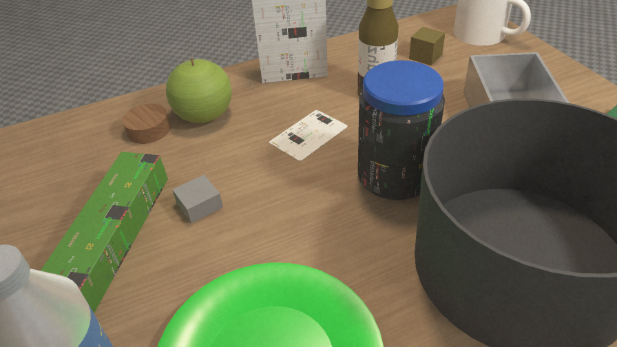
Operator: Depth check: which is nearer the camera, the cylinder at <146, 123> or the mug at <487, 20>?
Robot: cylinder
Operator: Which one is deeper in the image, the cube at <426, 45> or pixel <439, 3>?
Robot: pixel <439, 3>
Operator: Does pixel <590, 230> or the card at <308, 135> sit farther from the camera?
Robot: card at <308, 135>
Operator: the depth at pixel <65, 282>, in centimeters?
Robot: 34.4
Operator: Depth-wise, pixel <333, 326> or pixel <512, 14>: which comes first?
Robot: pixel <333, 326>
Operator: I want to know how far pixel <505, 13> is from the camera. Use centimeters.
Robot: 75.4
